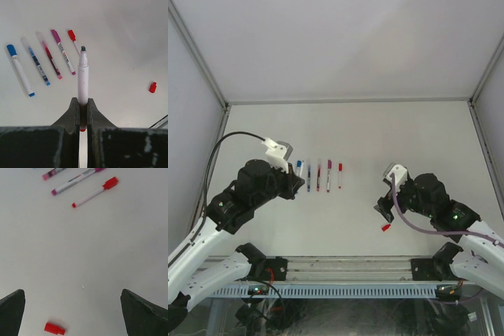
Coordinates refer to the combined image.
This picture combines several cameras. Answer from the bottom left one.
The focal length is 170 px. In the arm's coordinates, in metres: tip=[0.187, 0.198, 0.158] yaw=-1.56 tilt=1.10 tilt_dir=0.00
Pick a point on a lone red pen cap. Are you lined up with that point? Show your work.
Lone red pen cap: at (54, 328)
Going straight down, the gripper lands at: (71, 300)
Gap right in the picture ≈ -0.028 m
Gap up in the picture ≈ -0.046 m
Picture right, in the arm's axes = (cos(yaw), sin(yaw)) = (cos(-1.56), sin(-1.56)) = (0.011, -1.000)
Picture up, in the arm's axes = (-sin(yaw), cos(yaw)) = (1.000, 0.011)
Move = gap right × picture right + gap up × picture up = -0.028 × (0.011, -1.000) + (-0.046) × (1.000, 0.011) = (-0.046, 0.027) m
New position = tip + move = (0.187, 0.198) + (-0.046, 0.027) = (0.141, 0.225) m
Length of the move = √((-0.046)² + 0.027²) = 0.053 m
Lined up (within 0.02 m)? 0.053 ≥ 0.02, so no
